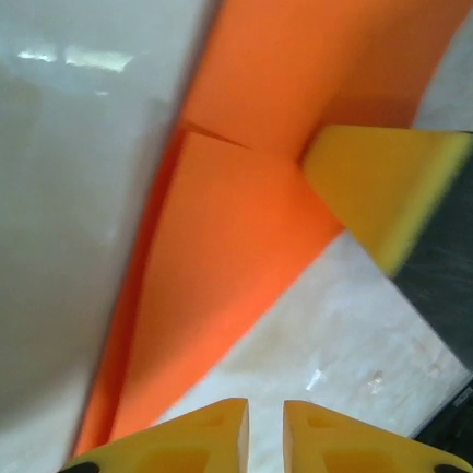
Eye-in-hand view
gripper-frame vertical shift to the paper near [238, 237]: Up: 0.029 meters.
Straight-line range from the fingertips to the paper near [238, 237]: 0.045 meters.
